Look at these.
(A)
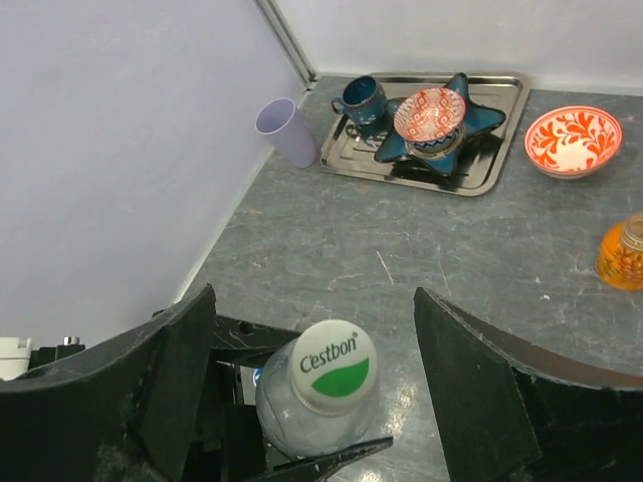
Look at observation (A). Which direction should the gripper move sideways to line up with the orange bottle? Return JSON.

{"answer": "right"}

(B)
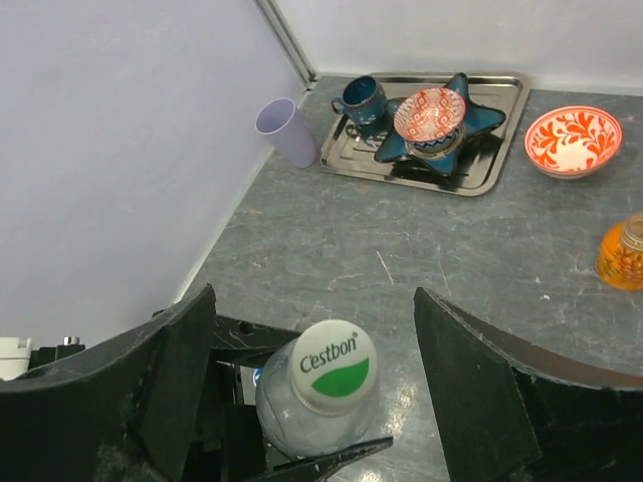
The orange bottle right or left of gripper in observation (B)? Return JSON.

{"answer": "right"}

